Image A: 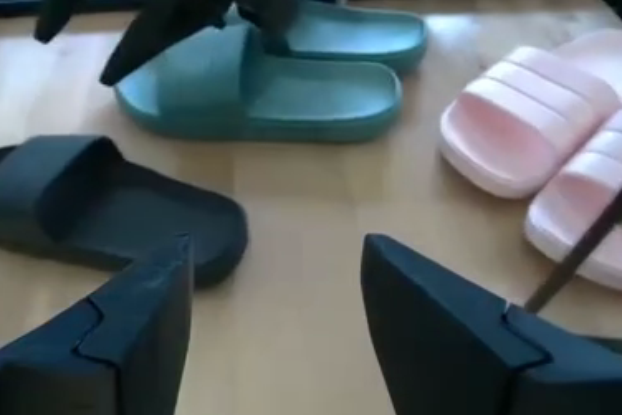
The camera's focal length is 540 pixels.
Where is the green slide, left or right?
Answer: Left
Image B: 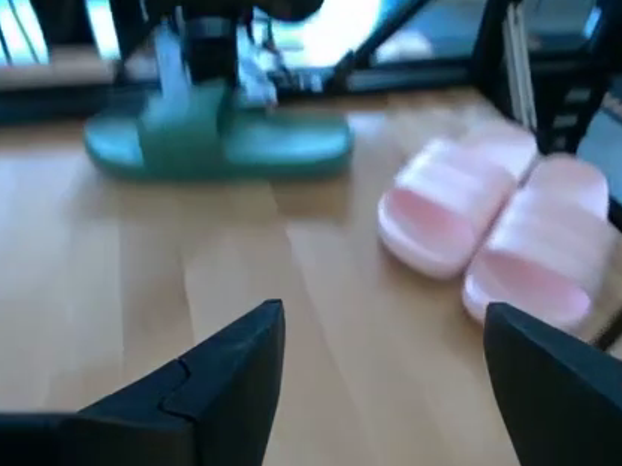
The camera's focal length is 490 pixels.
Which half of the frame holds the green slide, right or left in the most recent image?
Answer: Left
